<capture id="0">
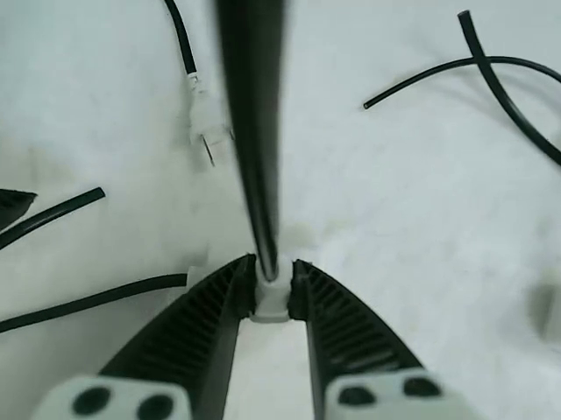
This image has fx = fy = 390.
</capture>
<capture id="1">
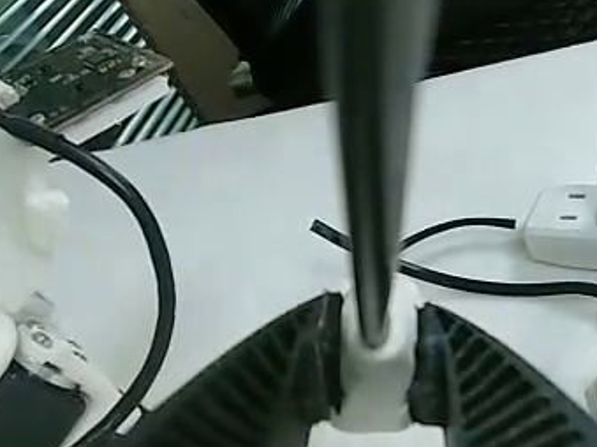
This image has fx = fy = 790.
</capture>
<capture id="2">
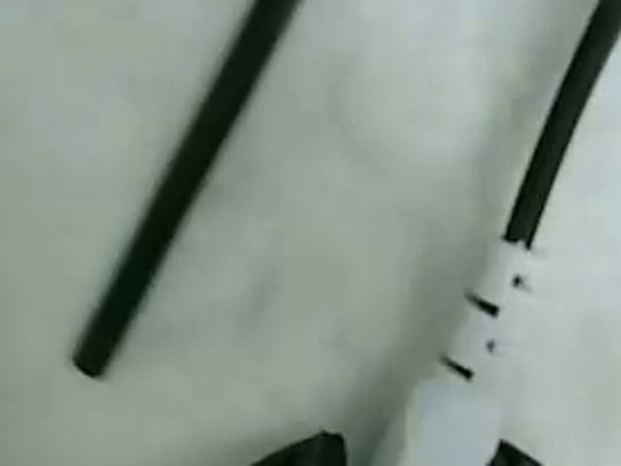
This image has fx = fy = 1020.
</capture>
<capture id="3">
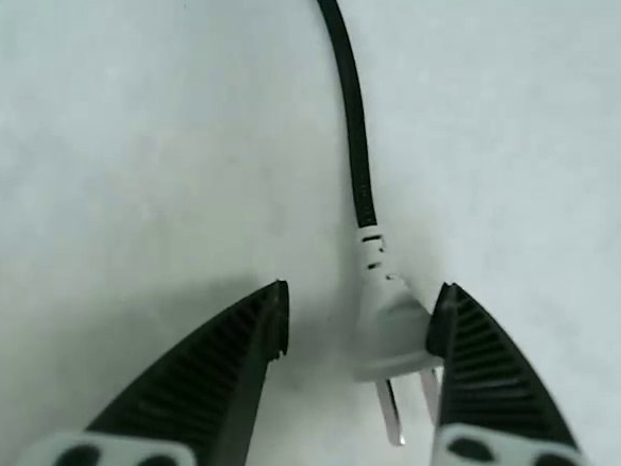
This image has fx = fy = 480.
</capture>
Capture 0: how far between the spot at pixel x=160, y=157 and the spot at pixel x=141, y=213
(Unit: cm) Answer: 2.9 cm
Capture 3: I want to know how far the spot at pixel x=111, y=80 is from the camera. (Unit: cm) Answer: 14.3 cm
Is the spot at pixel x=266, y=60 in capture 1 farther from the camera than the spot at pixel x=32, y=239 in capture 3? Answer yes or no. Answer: Yes
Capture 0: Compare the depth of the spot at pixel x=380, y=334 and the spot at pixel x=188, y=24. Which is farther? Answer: The spot at pixel x=188, y=24
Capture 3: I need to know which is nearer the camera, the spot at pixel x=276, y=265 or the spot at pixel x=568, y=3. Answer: The spot at pixel x=276, y=265
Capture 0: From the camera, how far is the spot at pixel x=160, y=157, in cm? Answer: 19.2 cm
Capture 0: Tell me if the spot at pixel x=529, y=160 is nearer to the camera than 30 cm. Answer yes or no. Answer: Yes
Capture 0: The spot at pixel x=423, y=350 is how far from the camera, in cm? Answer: 17.1 cm
